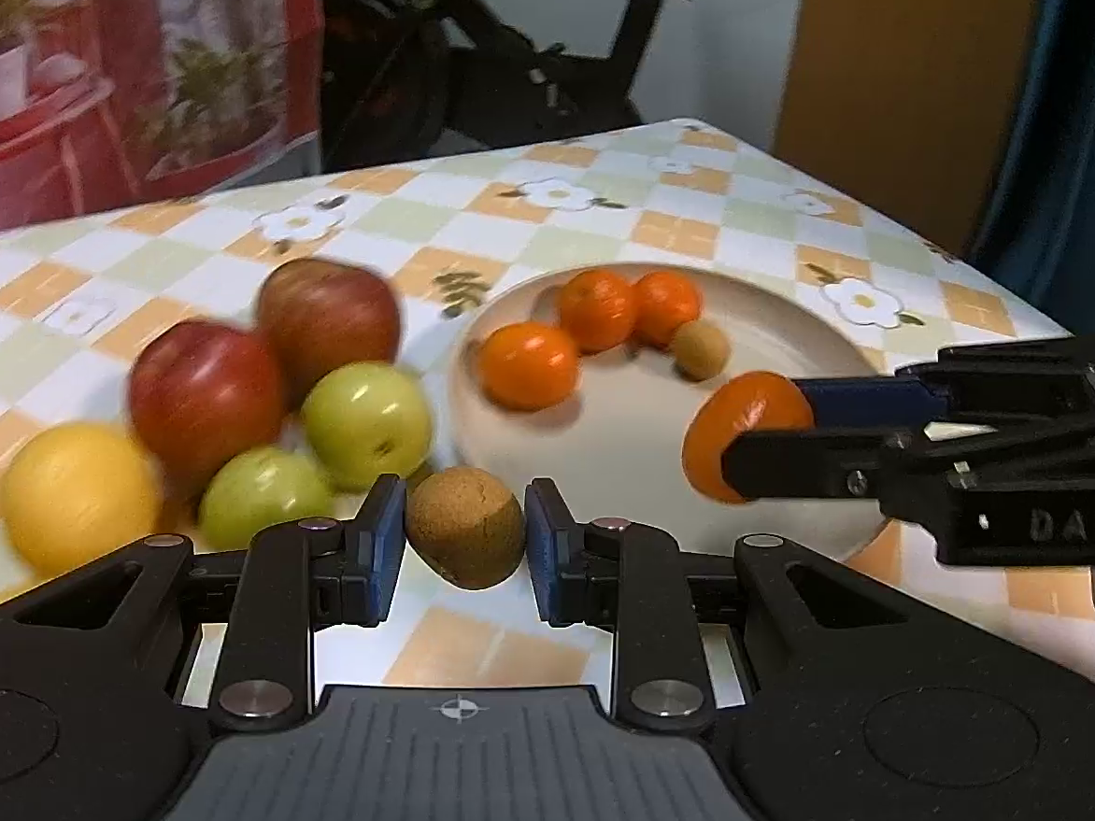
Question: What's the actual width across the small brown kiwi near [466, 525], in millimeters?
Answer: 29 millimeters

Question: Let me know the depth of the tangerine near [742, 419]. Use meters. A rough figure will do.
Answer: 0.18 meters

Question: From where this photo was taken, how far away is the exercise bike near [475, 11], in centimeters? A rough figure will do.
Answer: 124 centimeters

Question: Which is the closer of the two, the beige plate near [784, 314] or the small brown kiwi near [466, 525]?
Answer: the small brown kiwi

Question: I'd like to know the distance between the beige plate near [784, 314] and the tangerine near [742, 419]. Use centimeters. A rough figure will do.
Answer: 17 centimeters

